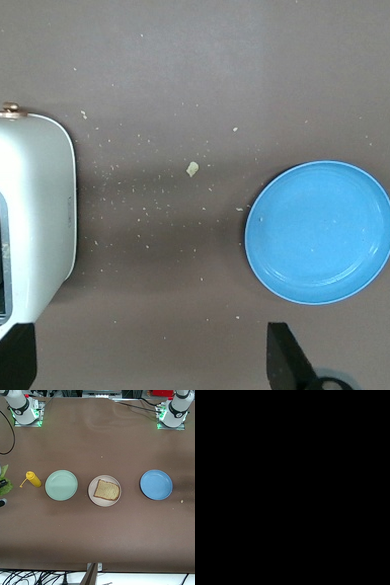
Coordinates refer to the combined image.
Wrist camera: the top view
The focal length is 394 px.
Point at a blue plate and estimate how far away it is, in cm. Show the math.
Pixel: (319, 232)
Opposite edges: (320, 161), (320, 304)
Apparent size = 304 − 161 = 143 px
Real size ≈ 19.8 cm
Distance from the camera = focal length × real size ÷ apparent size = 394 × 19.8 ÷ 143 = 54.6 cm
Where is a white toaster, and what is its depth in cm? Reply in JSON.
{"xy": [38, 198], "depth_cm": 38.3}
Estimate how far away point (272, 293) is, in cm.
55.5
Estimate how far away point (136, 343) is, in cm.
57.0
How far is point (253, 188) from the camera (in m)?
0.52
